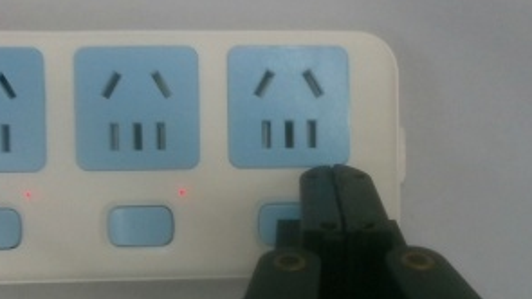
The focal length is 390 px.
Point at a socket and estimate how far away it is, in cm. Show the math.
Pixel: (289, 107)
Edges: (288, 45), (288, 166)
Apparent size = 166 - 45 = 121 px
True size ≈ 3.4 cm
Depth = focal length × true size / apparent size = 390 × 3.4 / 121 = 11.0 cm
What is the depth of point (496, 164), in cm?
14.6
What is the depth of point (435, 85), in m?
0.144
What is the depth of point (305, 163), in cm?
11.1
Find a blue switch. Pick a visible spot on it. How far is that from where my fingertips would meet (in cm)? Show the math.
Where the fingertips would meet: pixel (327, 201), depth ≈ 11.2 cm
Blue switch: pixel (139, 226), depth ≈ 10.9 cm
Forward = object depth - fingertip depth = 10.9 - 11.2 = -0.3 cm
Right of the fingertips ≈ -5.3 cm
Down from the fingertips ≈ 0.7 cm
Straight-line distance = √(forward² + right² + down²) = √((-0.3)² + (-5.3)² + 0.7²) = 5.4 cm
